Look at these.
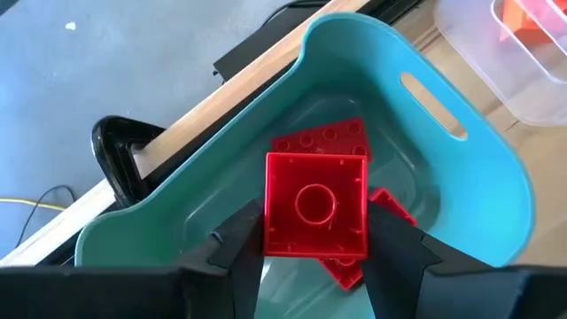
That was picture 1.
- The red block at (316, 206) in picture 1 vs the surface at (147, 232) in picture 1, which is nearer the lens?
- Should be the red block at (316, 206) in picture 1.
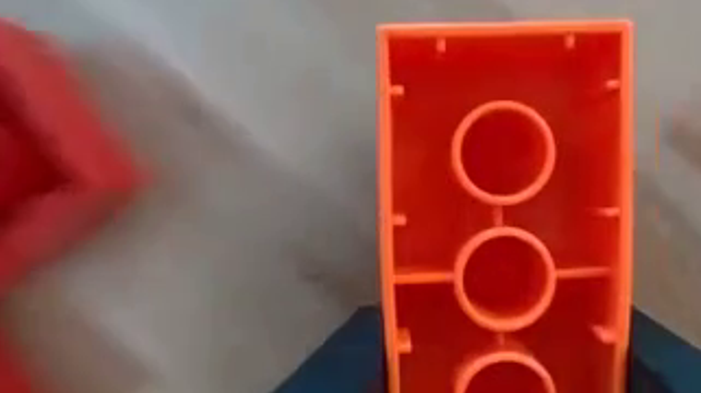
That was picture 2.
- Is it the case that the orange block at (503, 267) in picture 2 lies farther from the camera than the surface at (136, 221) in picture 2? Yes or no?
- No
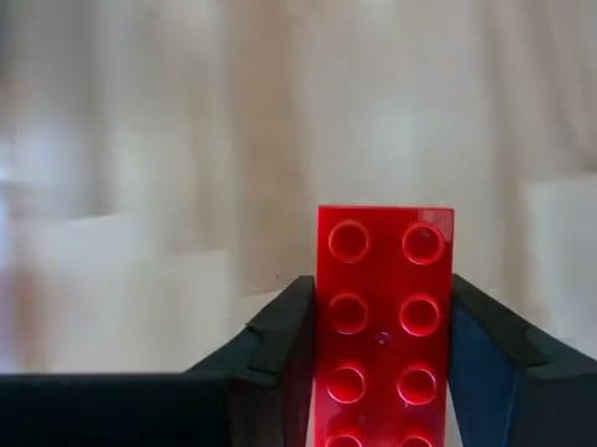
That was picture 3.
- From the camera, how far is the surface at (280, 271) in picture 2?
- Close to 12.9 centimeters.
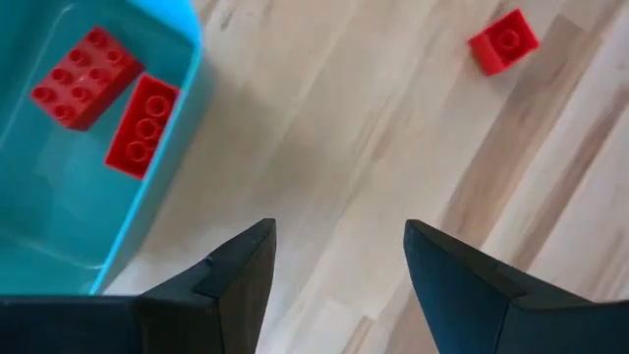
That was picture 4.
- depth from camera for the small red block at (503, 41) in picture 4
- I'd estimate 22.5 centimeters.
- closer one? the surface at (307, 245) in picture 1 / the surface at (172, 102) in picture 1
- That would be the surface at (307, 245) in picture 1.
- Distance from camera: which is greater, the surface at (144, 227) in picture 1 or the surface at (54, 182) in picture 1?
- the surface at (54, 182) in picture 1
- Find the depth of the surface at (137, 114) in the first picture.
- I'd say 109.6 centimeters.
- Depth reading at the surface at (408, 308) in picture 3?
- The camera is 8.5 centimeters from the surface at (408, 308) in picture 3.
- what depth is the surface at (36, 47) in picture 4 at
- Looks like 21.6 centimeters.
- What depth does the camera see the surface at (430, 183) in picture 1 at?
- Depth: 20.2 centimeters.
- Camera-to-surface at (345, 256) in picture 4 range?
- Around 24.3 centimeters.
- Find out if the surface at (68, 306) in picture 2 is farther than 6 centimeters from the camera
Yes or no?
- Yes
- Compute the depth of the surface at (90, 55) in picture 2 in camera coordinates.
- Around 13.5 centimeters.
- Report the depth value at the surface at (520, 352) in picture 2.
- Its depth is about 8.8 centimeters.
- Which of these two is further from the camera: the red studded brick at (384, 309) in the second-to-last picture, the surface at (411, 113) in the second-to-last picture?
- Farther: the surface at (411, 113) in the second-to-last picture
